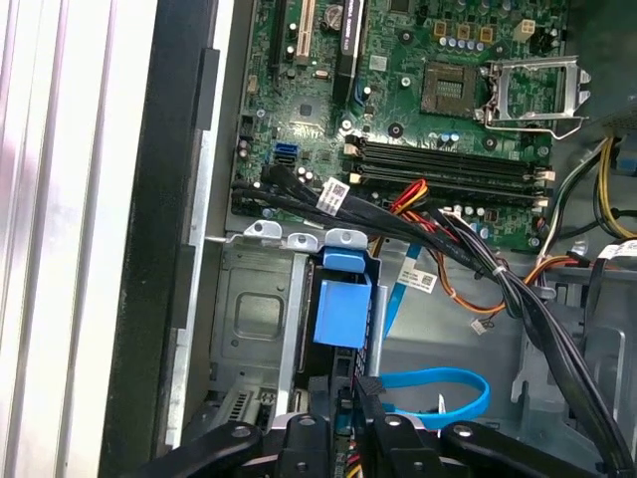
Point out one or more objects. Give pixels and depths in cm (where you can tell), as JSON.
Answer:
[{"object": "blue flat wire", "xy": [438, 375]}, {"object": "cage", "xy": [254, 319], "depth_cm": 31.5}]

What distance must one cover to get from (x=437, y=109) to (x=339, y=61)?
105 millimetres

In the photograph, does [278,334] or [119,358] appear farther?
[278,334]

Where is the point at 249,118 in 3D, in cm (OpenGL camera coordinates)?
(-5.1, 9.5, -30.0)

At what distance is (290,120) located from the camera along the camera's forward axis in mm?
305

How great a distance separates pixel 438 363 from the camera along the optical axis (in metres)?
0.32

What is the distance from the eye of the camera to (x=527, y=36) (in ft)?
1.00

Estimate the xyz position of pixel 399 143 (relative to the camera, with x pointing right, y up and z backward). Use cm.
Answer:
(6.5, 7.8, -30.8)

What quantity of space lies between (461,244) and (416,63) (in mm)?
153

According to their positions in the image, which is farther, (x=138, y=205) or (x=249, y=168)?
(x=249, y=168)

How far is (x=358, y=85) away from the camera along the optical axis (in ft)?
1.00

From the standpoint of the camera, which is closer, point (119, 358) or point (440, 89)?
point (119, 358)

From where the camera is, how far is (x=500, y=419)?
12.68 inches

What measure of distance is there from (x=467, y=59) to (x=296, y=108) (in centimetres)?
14.1

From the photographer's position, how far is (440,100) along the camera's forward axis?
0.31m

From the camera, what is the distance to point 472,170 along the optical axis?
0.30 m

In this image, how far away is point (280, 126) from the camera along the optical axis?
0.999 feet

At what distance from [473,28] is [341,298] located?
0.27 meters
